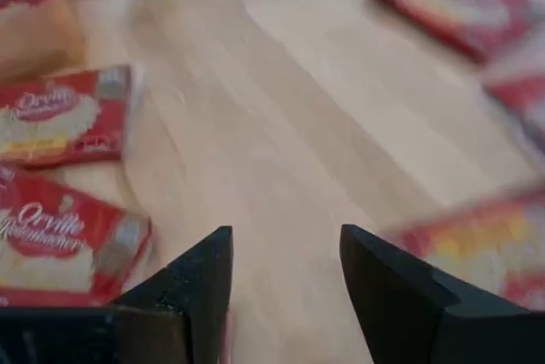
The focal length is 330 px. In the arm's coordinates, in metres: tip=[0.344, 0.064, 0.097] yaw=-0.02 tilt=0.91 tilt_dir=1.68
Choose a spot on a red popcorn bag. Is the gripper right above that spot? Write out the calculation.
Red popcorn bag: pixel (48, 122)
Going straight down, the gripper lands at: (301, 304)
Gap right in the image ≈ -0.212 m
Gap up in the image ≈ 0.156 m
Image right, in the arm's axes = (cos(yaw), sin(yaw)) = (cos(-0.02), sin(-0.02)) = (1.000, -0.020)
Image up, in the arm's axes = (-sin(yaw), cos(yaw)) = (0.020, 1.000)
Move = gap right · image right + gap up · image up = -0.212 · (1.000, -0.020) + 0.156 · (0.020, 1.000) = (-0.209, 0.160) m
New position = tip + move = (0.344, 0.064) + (-0.209, 0.160) = (0.135, 0.224) m
Distance to move = √((-0.209)² + 0.160²) = 0.263 m
Lined up (within 0.02 m)? 0.263 ≥ 0.02, so no
